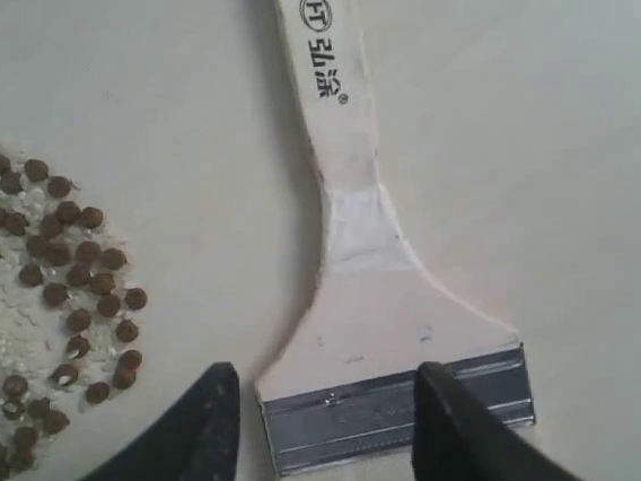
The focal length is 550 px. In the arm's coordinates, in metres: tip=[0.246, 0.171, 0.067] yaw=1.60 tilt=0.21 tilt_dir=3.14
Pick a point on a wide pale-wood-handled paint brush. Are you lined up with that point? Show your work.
Wide pale-wood-handled paint brush: at (334, 394)
Spot straight below the gripper: (324, 317)
Error right in the picture ≈ 0.004 m
Error up in the picture ≈ -0.027 m
Picture right, in the arm's axes = (cos(yaw), sin(yaw)) = (cos(1.60), sin(1.60)) = (-0.029, 1.000)
Picture up, in the arm's axes = (-sin(yaw), cos(yaw)) = (-1.000, -0.029)
Move = error right · picture right + error up · picture up = 0.004 · (-0.029, 1.000) + (-0.027) · (-1.000, -0.029) = (0.027, 0.005) m
New position = tip + move = (0.246, 0.171) + (0.027, 0.005) = (0.273, 0.176) m
Distance to move = √(0.027² + 0.005²) = 0.027 m
Lined up (within 0.02 m)? 0.027 ≥ 0.02, so no
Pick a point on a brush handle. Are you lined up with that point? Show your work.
Brush handle: at (319, 28)
Spot straight below the gripper: (324, 317)
Error right in the picture ≈ -0.002 m
Error up in the picture ≈ 0.095 m
Picture right, in the arm's axes = (cos(yaw), sin(yaw)) = (cos(1.60), sin(1.60)) = (-0.029, 1.000)
Picture up, in the arm's axes = (-sin(yaw), cos(yaw)) = (-1.000, -0.029)
Move = error right · picture right + error up · picture up = -0.002 · (-0.029, 1.000) + 0.095 · (-1.000, -0.029) = (-0.095, -0.005) m
New position = tip + move = (0.246, 0.171) + (-0.095, -0.005) = (0.151, 0.166) m
Distance to move = √((-0.095)² + (-0.005)²) = 0.095 m
Lined up (within 0.02 m)? 0.095 ≥ 0.02, so no
